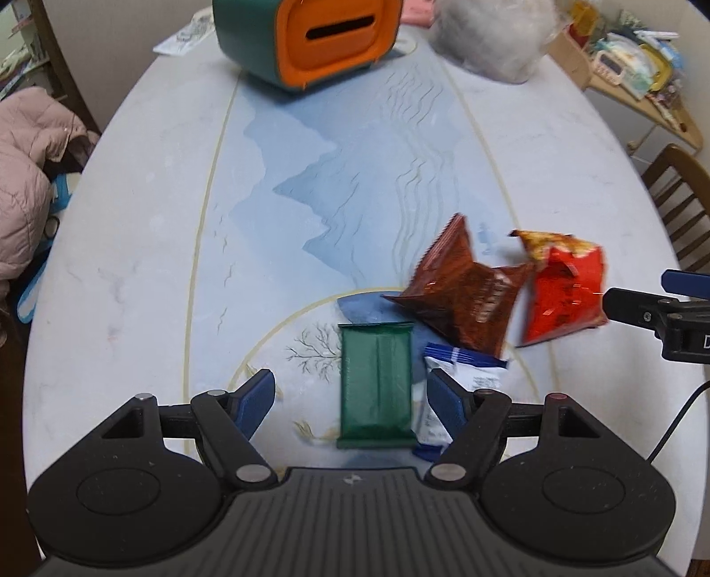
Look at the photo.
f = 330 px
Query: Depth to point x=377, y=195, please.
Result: 11.4 inches.
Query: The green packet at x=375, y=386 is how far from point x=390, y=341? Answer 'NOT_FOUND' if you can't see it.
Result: 1.3 inches.
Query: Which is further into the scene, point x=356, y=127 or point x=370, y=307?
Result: Point x=356, y=127.
